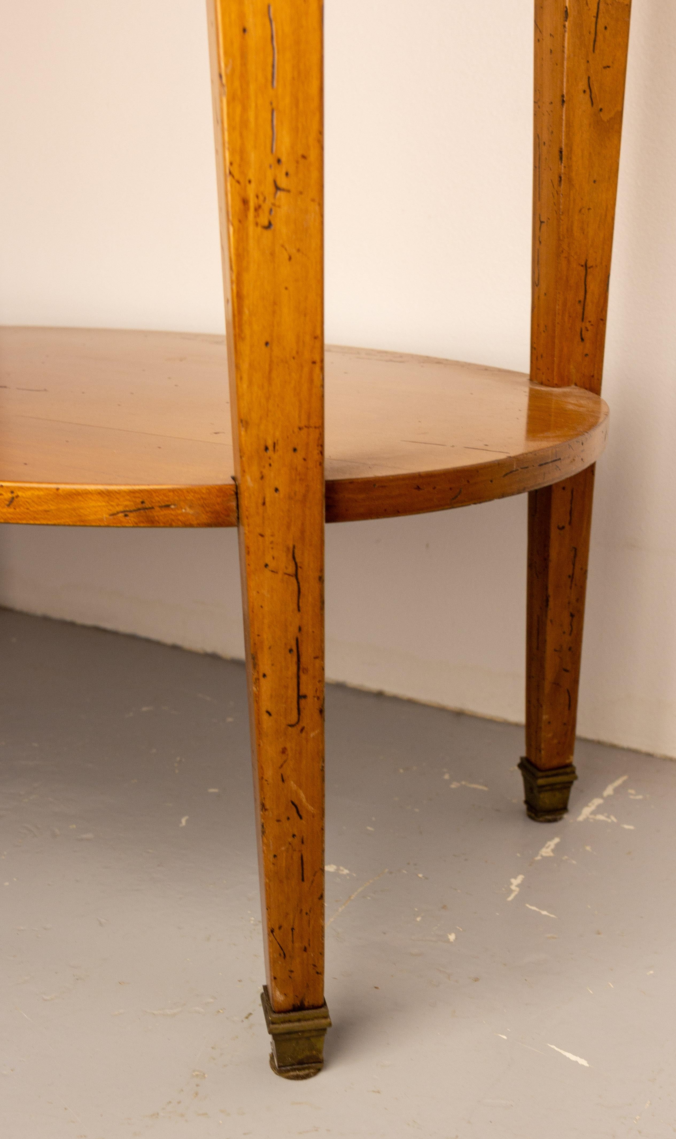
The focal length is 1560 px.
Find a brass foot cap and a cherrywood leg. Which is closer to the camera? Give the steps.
Brass foot cap: pixel (296, 1039), depth ≈ 76.6 cm
Cherrywood leg: pixel (553, 640), depth ≈ 95.2 cm
Compare the depths: 76.6 < 95.2
Answer: brass foot cap
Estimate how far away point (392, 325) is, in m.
1.15
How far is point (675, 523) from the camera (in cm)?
106.5
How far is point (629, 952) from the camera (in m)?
0.85
